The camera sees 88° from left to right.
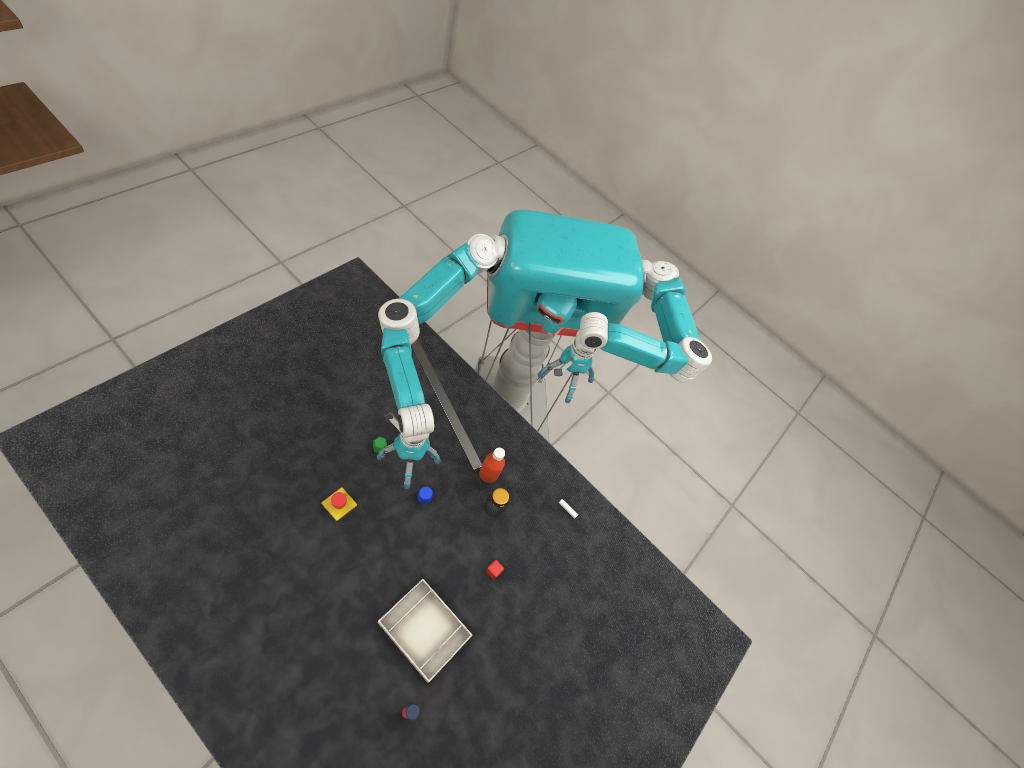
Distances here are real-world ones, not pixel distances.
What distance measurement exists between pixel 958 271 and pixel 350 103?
353.0 centimetres

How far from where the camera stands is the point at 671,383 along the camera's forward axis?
9.439 ft

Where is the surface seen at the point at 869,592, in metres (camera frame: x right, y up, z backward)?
(1.671, -0.975, -2.494)

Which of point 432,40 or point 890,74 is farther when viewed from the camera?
point 432,40

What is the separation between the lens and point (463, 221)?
10.350ft

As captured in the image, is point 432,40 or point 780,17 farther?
point 432,40

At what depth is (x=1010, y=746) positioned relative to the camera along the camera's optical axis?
2266 mm

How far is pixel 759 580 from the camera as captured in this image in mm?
2395

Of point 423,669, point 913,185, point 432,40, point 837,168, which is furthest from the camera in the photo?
point 432,40

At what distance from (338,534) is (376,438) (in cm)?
27.0

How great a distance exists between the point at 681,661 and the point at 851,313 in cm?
232.6

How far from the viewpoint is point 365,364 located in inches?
64.04

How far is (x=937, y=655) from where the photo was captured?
7.896ft

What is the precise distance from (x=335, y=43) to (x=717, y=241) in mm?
2544

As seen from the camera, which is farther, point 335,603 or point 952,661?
point 952,661

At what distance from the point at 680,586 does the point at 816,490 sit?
164.8 centimetres

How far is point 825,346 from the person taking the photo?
10.120ft

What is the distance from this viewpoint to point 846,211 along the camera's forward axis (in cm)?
264.0

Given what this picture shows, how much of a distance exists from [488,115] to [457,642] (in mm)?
3544

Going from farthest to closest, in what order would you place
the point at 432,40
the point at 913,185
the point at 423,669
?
1. the point at 432,40
2. the point at 913,185
3. the point at 423,669

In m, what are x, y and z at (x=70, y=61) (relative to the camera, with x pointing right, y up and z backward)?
(-1.899, 1.387, -2.295)

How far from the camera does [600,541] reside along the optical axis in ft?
4.943

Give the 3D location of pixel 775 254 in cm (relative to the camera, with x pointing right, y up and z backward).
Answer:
(148.0, 72.7, -299.6)
